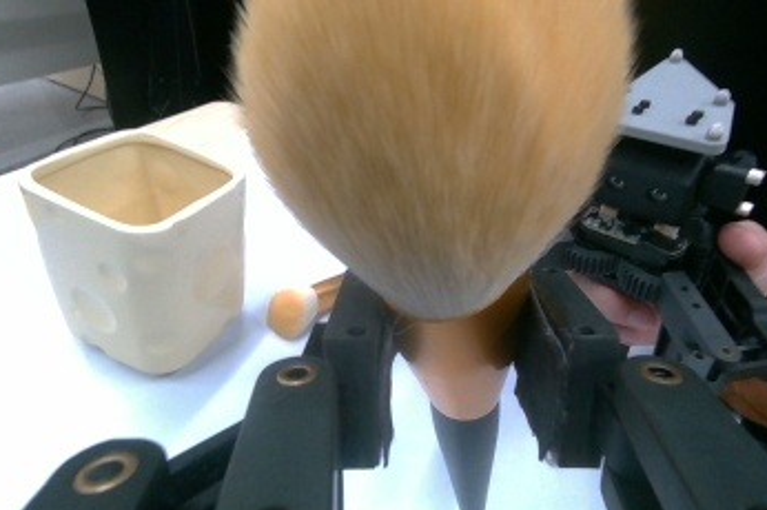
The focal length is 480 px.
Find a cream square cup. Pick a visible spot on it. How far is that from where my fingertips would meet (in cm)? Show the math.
Where the fingertips would meet: at (450, 294), depth ≈ 11.2 cm
Cream square cup: at (136, 205), depth ≈ 29.1 cm
Forward = object depth - fingertip depth = 29.1 - 11.2 = 17.9 cm
Right of the fingertips ≈ -17.4 cm
Down from the fingertips ≈ -4.3 cm
Straight-line distance = √(forward² + right² + down²) = √(17.9² + (-17.4)² + (-4.3)²) = 25.3 cm
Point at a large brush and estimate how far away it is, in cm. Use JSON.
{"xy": [433, 105], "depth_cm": 5.0}
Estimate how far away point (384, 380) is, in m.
0.08
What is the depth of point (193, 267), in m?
0.24
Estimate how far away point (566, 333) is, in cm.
7.7
